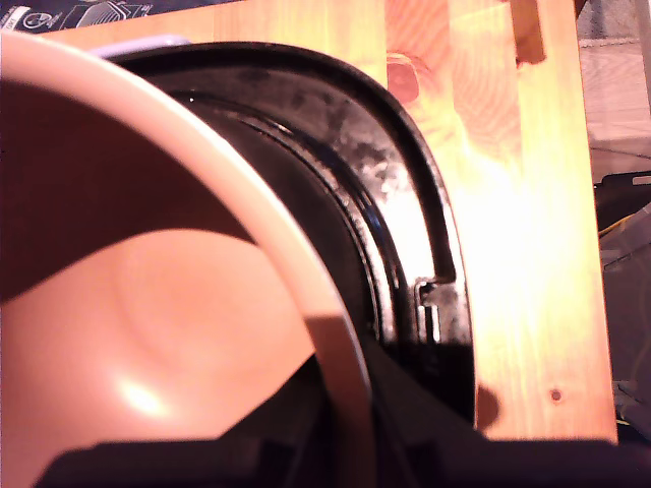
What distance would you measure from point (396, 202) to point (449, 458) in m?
0.109

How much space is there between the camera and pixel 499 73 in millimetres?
310

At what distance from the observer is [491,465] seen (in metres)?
0.054

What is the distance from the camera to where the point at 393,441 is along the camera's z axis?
83mm

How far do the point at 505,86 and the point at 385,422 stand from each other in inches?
11.02

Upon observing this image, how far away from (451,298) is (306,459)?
0.079m

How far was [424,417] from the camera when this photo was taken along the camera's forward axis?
0.280 ft

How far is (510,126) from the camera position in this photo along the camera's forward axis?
0.303 meters

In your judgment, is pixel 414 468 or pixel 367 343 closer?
pixel 414 468

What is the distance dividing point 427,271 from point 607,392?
0.633 feet

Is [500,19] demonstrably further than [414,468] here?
Yes

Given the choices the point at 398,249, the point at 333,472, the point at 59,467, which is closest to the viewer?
the point at 59,467

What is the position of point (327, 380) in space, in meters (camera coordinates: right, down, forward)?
(0.000, 0.030, 0.099)

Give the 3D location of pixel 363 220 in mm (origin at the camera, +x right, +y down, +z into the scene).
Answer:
(12, -8, 156)

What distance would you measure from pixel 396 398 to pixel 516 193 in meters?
0.238

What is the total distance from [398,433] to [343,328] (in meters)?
0.022

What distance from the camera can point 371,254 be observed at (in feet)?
0.502

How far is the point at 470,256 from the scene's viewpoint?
0.972ft

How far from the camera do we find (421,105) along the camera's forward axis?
316 mm

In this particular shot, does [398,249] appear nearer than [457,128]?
Yes

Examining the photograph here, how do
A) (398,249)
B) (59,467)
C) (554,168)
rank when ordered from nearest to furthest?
(59,467) → (398,249) → (554,168)

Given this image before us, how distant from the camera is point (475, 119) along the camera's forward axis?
1.011ft

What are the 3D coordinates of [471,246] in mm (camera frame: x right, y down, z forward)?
(92, 3, 297)
